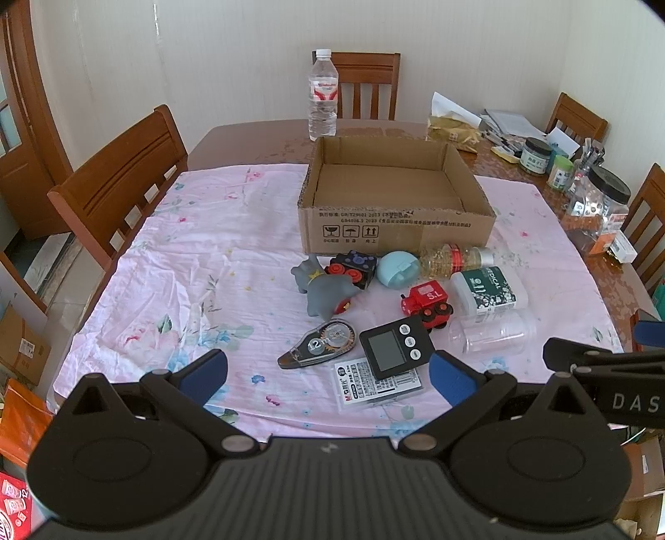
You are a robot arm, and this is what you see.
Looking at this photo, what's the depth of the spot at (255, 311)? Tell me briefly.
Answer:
The spot at (255, 311) sits about 352 mm away.
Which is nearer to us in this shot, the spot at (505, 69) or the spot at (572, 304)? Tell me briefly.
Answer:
Should be the spot at (572, 304).
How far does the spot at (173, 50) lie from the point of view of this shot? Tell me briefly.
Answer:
Depth: 1038 mm.
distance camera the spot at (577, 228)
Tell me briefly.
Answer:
About 423 mm from the camera.
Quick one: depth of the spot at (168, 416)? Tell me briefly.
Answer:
Roughly 70 mm from the viewpoint.
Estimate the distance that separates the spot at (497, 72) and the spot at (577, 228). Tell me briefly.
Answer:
I get 1204 mm.
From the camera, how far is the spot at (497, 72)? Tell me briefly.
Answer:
Roughly 1097 mm.
